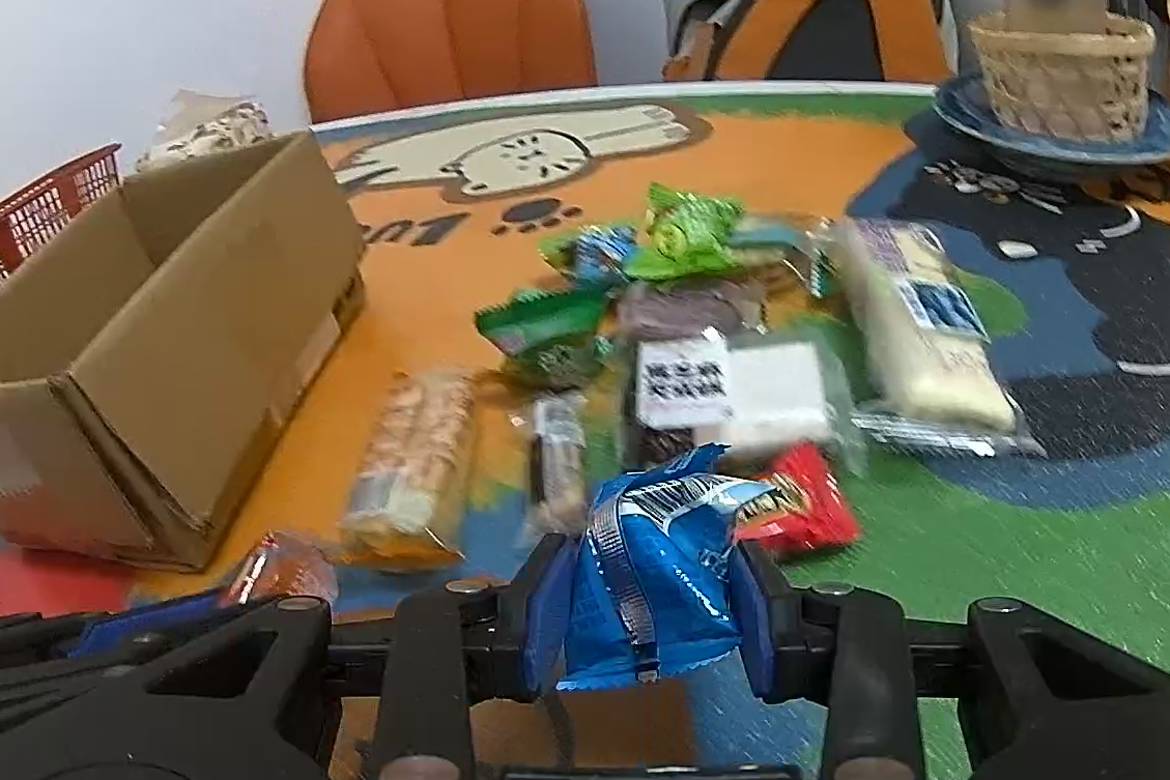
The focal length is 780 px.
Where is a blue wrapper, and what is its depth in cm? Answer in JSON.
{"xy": [653, 607], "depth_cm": 13.0}
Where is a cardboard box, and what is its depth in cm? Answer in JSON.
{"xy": [117, 397], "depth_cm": 21.7}
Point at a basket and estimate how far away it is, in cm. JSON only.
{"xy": [1079, 88], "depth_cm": 34.5}
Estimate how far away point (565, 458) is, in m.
0.253
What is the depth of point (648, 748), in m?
0.181
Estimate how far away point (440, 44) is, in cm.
116.3
